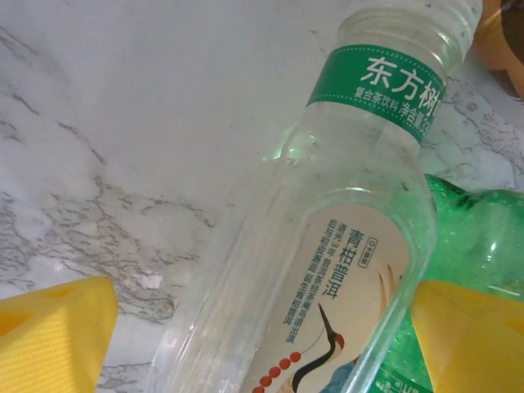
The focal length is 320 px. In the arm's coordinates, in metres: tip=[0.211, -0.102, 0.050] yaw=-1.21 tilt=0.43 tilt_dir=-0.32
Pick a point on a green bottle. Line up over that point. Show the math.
Green bottle: pixel (479, 249)
Going straight down, the gripper lands at: (264, 295)
Gap right in the image ≈ 0.067 m
Gap up in the image ≈ 0.012 m
Image right, in the arm's axes = (cos(yaw), sin(yaw)) = (cos(-1.21), sin(-1.21)) = (0.353, -0.936)
Image up, in the arm's axes = (-sin(yaw), cos(yaw)) = (0.936, 0.353)
Move = gap right × image right + gap up × image up = 0.067 × (0.353, -0.936) + 0.012 × (0.936, 0.353) = (0.035, -0.058) m
Target = tip + move = (0.211, -0.102) + (0.035, -0.058) = (0.246, -0.160) m
Distance to move = √(0.035² + (-0.058)²) = 0.068 m
Lined up before the move (within 0.02 m)? 0.068 ≥ 0.02, so no
